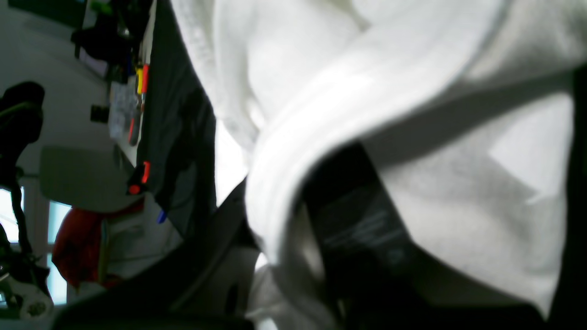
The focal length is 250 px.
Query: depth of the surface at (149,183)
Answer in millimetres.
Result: 632mm
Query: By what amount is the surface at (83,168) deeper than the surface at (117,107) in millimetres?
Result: 794mm
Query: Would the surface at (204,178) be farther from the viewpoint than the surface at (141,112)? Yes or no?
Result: no
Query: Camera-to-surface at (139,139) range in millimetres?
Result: 790mm
